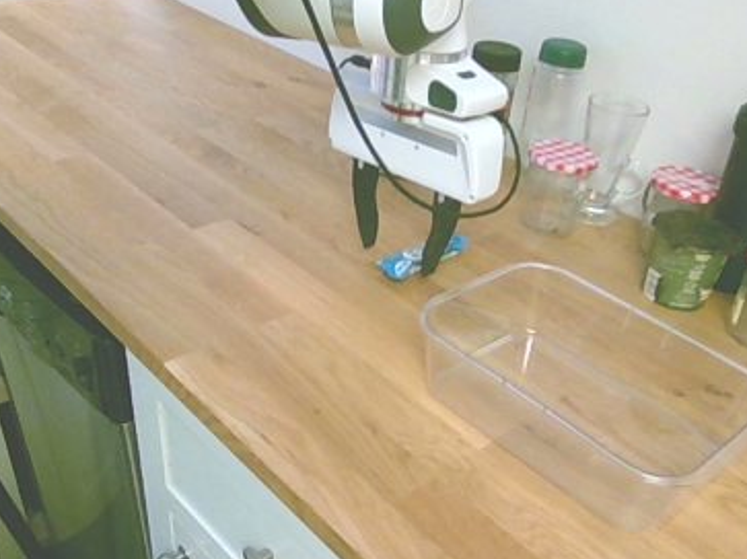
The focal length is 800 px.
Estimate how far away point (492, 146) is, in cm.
72.3
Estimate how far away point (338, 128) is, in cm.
82.4
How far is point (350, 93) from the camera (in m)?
0.795
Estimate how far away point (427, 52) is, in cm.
69.9
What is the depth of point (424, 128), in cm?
74.9
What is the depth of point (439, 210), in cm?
77.9
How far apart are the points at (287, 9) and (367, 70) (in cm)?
16.3
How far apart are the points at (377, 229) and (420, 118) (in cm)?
15.7
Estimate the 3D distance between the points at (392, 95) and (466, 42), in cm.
8.1
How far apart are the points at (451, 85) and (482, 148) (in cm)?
6.1
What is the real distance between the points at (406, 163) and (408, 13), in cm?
18.7
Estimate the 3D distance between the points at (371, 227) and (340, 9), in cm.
27.7
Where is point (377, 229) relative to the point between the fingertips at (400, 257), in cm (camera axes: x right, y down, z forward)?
-2.4, -3.3, 1.5
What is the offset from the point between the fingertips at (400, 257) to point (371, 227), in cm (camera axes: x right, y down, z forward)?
-3.1, -3.4, 0.6
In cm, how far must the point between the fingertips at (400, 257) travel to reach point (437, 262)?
5.1
